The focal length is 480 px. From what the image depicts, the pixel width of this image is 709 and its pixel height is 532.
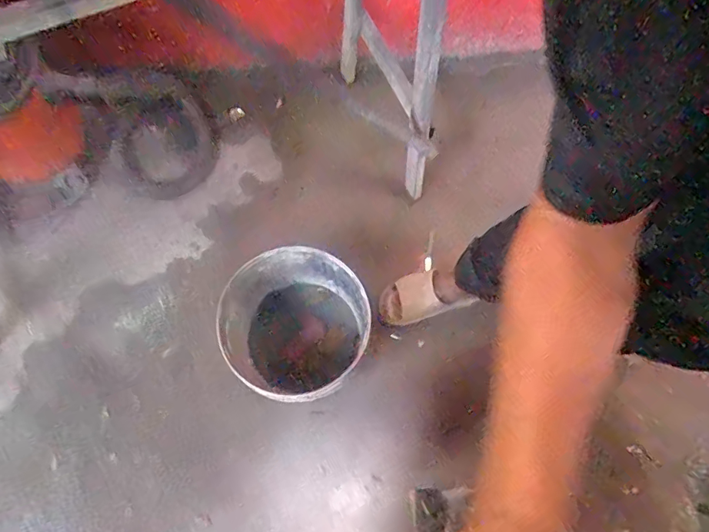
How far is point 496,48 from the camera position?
1256 mm

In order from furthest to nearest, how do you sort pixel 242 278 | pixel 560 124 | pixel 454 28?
pixel 454 28
pixel 242 278
pixel 560 124

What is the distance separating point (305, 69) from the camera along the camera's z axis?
46.44 inches

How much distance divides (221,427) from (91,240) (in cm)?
58.1

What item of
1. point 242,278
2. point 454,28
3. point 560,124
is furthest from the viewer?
point 454,28

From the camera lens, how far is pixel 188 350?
47.99 inches

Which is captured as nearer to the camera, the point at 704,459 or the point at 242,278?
the point at 242,278

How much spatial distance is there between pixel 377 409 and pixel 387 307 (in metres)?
0.25

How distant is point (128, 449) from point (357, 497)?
571 millimetres

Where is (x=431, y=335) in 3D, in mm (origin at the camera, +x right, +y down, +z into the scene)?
(196, 178, 1225)

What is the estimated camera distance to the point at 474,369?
119.9 cm

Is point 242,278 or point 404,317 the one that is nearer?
point 242,278

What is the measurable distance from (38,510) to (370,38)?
1411 millimetres

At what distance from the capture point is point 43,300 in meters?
1.26

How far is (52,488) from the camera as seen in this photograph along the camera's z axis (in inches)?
44.18

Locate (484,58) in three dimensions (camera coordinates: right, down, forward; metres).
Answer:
(0.341, -0.541, 1.248)

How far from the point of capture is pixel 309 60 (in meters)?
1.15

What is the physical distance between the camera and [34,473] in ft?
3.69

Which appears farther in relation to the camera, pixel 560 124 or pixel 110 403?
pixel 110 403

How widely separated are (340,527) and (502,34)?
50.12 inches

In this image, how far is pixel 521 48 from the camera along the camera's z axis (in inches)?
51.32

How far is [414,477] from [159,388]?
0.67 m

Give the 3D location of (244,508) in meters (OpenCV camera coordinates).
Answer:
(-0.261, 0.578, 1.138)
